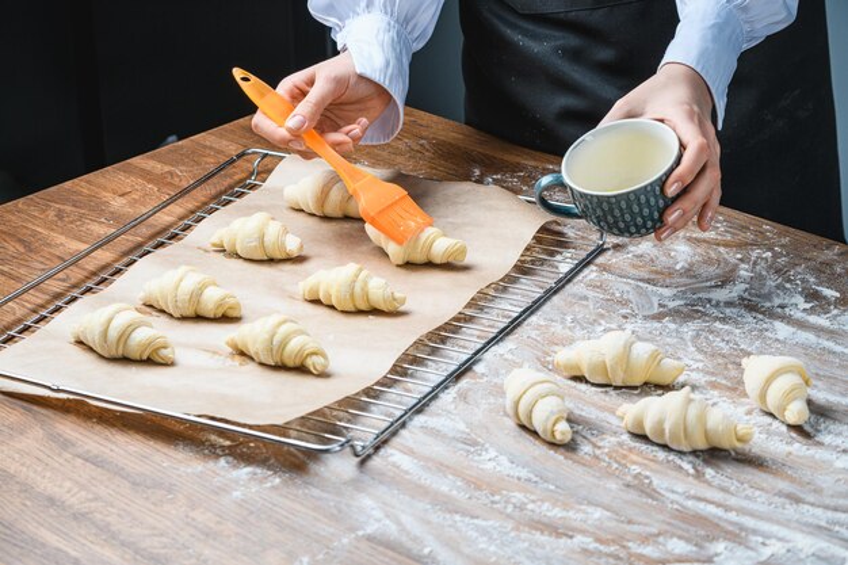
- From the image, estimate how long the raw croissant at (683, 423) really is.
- About 0.10 meters.
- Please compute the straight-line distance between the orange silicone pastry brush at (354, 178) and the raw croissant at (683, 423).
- Just about 0.42 meters.
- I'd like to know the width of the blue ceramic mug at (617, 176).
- I'd put it at 0.09 meters.
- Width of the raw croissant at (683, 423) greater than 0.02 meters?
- yes
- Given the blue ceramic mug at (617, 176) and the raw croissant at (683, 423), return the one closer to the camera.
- The raw croissant is closer to the camera.
